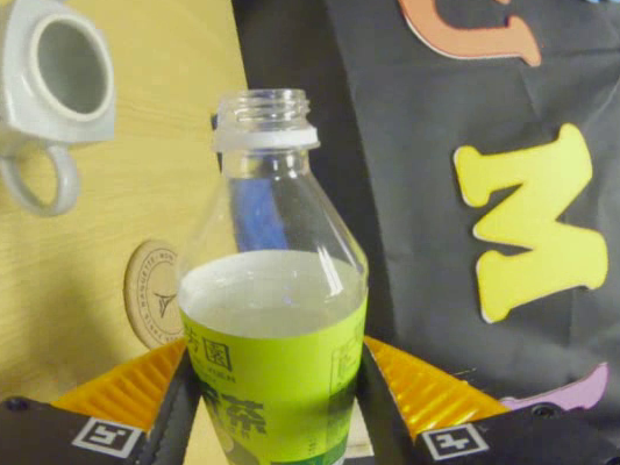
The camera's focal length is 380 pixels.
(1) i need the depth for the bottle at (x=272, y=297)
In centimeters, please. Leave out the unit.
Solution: 10.1
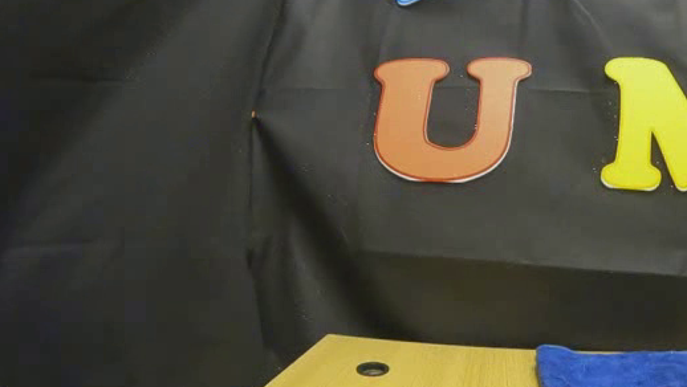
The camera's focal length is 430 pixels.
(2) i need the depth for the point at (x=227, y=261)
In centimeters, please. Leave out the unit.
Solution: 86.5
